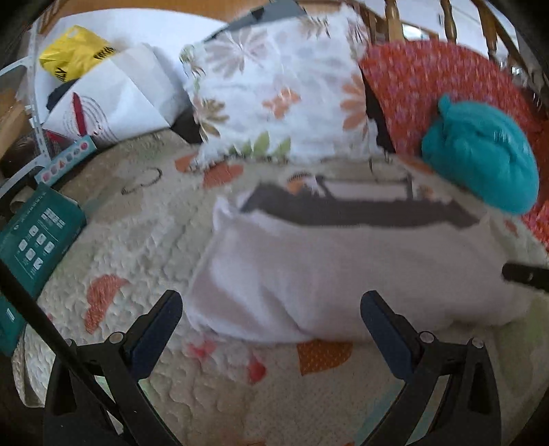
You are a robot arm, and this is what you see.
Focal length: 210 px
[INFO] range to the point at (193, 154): 19.3in.
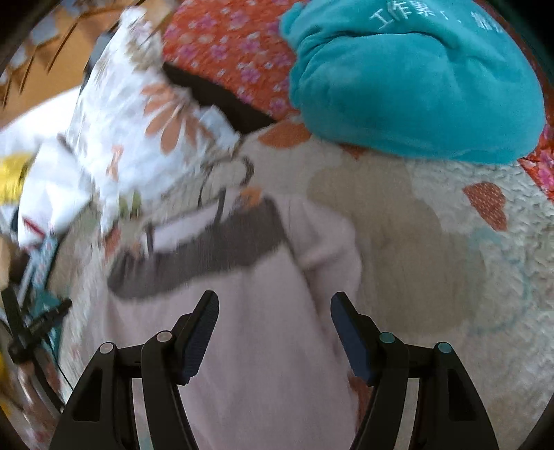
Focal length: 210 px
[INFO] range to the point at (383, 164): 7.8in.
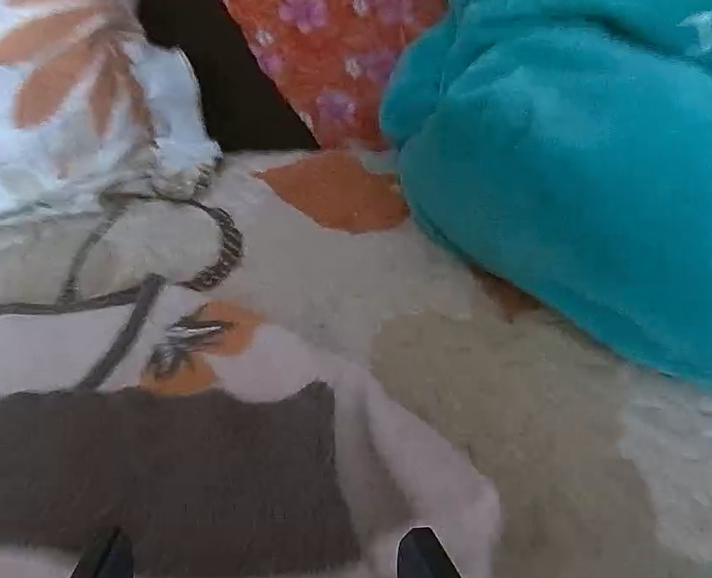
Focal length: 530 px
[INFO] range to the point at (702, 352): 7.7in.
